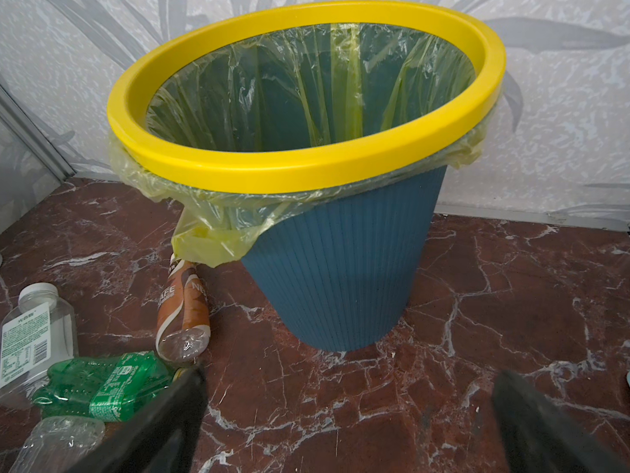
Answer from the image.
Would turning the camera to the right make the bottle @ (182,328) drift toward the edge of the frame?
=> Yes.
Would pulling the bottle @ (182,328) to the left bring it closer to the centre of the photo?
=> No.
